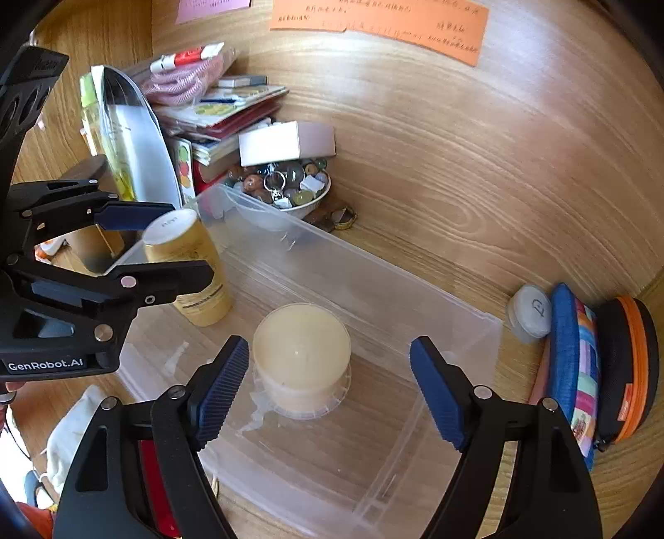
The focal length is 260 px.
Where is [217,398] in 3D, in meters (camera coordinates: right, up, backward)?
(-0.038, -0.043, -0.076)

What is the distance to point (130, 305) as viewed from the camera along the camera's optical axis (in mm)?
76

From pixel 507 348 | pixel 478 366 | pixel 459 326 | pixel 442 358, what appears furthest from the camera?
pixel 507 348

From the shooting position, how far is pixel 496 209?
209mm

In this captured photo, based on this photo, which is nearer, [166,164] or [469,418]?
[469,418]

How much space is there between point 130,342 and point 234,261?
0.14 meters

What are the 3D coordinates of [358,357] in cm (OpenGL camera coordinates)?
(2.5, -6.6, -20.1)

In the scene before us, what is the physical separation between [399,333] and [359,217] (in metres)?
0.15

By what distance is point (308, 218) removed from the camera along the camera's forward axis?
24.7cm

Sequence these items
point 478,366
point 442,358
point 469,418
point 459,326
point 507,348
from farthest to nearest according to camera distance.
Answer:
point 507,348 > point 459,326 > point 478,366 > point 442,358 > point 469,418

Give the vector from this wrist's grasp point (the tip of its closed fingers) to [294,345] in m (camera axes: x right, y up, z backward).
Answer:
(-0.019, 0.000, -0.003)

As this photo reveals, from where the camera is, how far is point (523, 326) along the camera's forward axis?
0.695 feet

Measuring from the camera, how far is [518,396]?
0.18m

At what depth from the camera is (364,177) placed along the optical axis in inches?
10.40

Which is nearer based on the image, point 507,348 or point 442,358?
point 442,358

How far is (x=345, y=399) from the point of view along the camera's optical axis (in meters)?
0.18

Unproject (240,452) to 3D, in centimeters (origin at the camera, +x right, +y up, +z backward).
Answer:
(-6.3, -12.8, -14.5)

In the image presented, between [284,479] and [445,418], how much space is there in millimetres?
136

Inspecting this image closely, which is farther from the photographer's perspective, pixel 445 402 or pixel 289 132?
pixel 289 132

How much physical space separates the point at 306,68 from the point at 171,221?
8.12 inches

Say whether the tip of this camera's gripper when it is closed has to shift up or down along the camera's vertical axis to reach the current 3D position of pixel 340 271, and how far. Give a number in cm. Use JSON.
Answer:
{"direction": "up", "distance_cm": 4.0}

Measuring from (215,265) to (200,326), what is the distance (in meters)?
0.07

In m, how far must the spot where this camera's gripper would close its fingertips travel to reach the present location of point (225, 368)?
0.06

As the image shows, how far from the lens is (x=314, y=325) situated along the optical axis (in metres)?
0.14

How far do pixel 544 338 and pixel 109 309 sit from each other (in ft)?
1.25

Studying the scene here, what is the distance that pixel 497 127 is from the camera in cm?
15.8

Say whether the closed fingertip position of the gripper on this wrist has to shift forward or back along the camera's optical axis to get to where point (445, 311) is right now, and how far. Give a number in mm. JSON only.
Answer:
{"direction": "forward", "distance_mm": 33}
